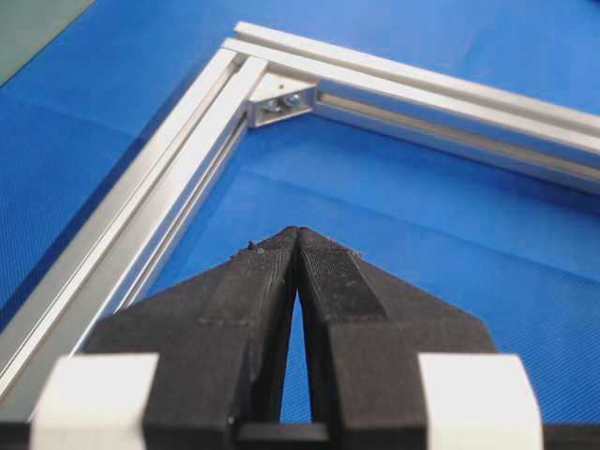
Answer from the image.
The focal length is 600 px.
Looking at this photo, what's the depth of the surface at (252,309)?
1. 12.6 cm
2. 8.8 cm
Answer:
2. 8.8 cm
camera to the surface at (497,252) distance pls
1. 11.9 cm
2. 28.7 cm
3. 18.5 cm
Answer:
2. 28.7 cm
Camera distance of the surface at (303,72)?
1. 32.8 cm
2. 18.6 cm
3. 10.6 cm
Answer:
1. 32.8 cm
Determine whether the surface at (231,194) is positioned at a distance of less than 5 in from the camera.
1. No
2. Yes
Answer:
1. No
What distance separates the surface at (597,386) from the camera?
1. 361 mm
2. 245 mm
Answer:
2. 245 mm
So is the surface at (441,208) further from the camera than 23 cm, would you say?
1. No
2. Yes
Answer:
2. Yes
